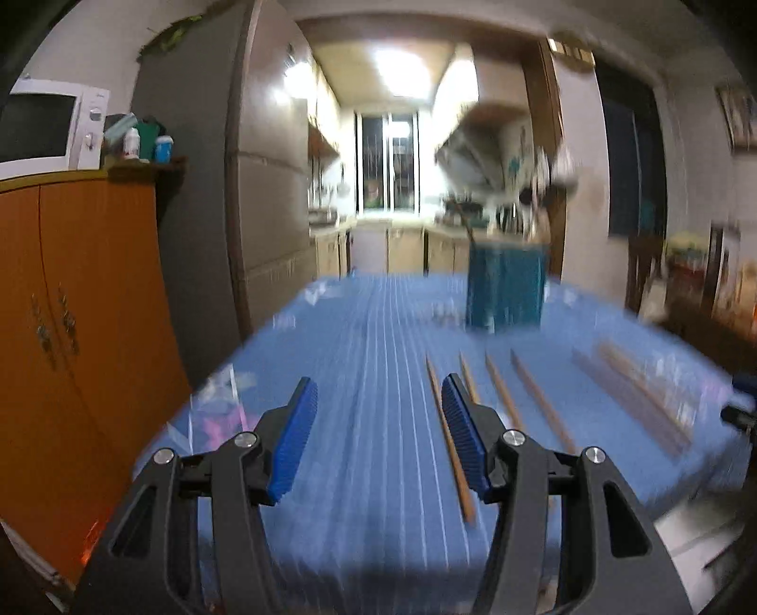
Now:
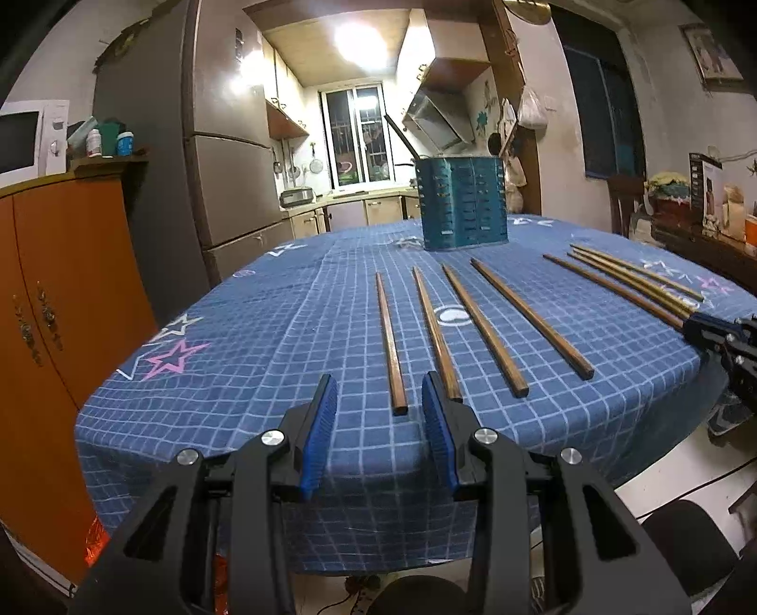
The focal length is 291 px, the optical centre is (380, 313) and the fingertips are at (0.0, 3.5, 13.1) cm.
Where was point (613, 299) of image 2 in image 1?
[626, 420]
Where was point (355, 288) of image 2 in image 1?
[409, 377]
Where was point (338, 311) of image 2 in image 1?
[400, 409]
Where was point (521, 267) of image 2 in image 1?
[554, 367]
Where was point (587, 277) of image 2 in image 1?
[606, 387]
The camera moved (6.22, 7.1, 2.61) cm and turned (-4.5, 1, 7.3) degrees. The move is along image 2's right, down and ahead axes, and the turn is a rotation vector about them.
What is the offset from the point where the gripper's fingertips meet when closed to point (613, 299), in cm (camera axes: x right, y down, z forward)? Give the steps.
In image 1: (626, 420)
Lens distortion: too large to triangulate
Estimated depth: about 19.9 cm
Right of the camera: about 21.0 cm
Down from the camera: about -1.2 cm
From the fingertips = (right, down, depth) - fingertips = (21.0, -1.2, 19.9) - (0.0, 3.5, 13.1) = (21.0, -4.7, 6.8) cm
Between the fingers? no
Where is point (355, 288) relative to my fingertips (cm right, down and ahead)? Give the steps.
In image 1: (409, 377)
Lens distortion: small
Without the rotation = (409, 377) rotated by (4.5, -1, -7.3) degrees = (410, 350)
Parallax in y = 350 - 288 = 62 px
Pixels from centre = 350 - 313 = 37 px
Depth = (focal length * move down - pixels from centre * move ahead) / parallax = (291 * 7.1 - 37 * 2.61) / 62 = (2066.1 - 96.57) / 62 = 1969.53 / 62 = 31.8 cm
Right of the camera = (x - centre x) * depth / focal length = (355 - 380) * 31.8 / 291 = -2.7 cm
Down from the camera = (y - centre y) * depth / focal length = (288 - 313) * 31.8 / 291 = -2.7 cm
From the fingertips = (right, down, depth) - fingertips = (-2.7, -2.7, 31.8) - (0.0, 3.5, 13.1) = (-2.7, -6.2, 18.7) cm
Between the fingers? no
